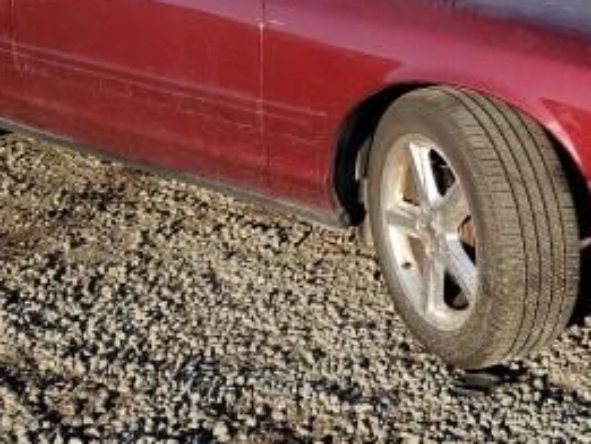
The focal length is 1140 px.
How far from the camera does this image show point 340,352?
3138 millimetres

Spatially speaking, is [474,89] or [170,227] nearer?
[474,89]

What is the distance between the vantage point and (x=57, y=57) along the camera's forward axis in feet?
12.7

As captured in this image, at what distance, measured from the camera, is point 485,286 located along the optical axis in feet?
9.01

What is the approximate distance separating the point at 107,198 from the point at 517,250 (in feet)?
6.94

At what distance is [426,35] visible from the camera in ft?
9.32

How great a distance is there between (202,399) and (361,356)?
1.48 feet

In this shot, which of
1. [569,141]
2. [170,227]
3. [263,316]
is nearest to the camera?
[569,141]

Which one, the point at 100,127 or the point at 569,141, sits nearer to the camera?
the point at 569,141

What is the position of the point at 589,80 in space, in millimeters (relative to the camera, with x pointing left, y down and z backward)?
(-678, -324, -2558)

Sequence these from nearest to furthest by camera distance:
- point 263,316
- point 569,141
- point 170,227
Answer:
point 569,141 < point 263,316 < point 170,227

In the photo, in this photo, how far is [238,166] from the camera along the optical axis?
135 inches

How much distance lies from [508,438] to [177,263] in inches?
56.5

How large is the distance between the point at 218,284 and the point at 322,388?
741 mm

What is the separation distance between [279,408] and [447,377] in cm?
44

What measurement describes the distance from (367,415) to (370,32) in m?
0.97

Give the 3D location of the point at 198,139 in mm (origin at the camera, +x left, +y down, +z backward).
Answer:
(295, -254, -3501)

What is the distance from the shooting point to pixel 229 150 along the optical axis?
11.2 ft

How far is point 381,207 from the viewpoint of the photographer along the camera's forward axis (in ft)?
10.1

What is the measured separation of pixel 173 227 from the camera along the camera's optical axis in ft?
13.3

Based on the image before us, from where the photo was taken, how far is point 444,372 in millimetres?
2997

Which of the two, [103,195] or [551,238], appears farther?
[103,195]

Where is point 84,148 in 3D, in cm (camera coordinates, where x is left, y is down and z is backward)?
(72, -26, -400)
